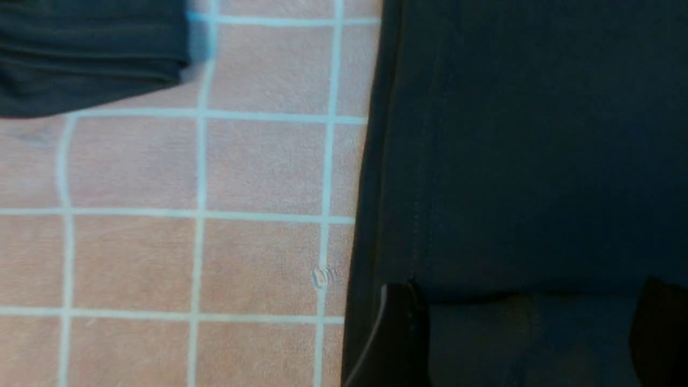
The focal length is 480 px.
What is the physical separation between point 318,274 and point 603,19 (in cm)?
14.7

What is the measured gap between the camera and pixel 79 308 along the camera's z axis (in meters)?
0.18

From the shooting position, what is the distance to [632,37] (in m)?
0.19

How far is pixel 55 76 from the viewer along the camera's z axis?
0.582ft

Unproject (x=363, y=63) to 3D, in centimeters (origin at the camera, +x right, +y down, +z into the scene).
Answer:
(0.7, -5.2, 18.5)

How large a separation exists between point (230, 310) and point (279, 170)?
56 mm

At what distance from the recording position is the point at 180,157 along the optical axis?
0.18 metres

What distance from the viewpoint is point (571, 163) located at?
18.7 centimetres

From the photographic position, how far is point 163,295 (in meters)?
0.18

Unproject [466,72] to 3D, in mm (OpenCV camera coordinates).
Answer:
(46, -48, 185)

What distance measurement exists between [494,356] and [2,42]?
0.21 m

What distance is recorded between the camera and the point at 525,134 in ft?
0.61

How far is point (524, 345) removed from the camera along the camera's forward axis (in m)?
0.19

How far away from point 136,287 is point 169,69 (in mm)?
81

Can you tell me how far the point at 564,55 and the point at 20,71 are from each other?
0.20m

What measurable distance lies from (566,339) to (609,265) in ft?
0.11

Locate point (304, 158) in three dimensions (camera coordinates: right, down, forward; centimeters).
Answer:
(-1.6, -1.5, 18.4)

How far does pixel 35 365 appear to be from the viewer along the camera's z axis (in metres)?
0.18
